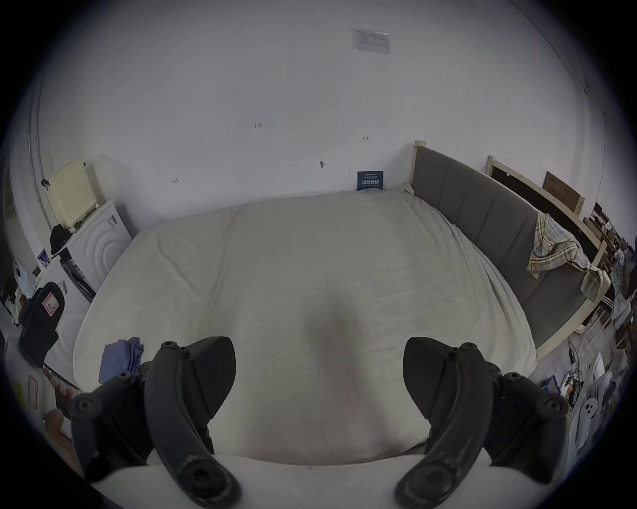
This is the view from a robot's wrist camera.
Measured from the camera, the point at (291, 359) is 0.414 meters away.
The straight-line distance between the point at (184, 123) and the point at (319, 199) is 0.973 meters.
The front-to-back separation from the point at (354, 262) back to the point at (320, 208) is 0.331 meters.
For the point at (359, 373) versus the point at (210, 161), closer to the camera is the point at (359, 373).
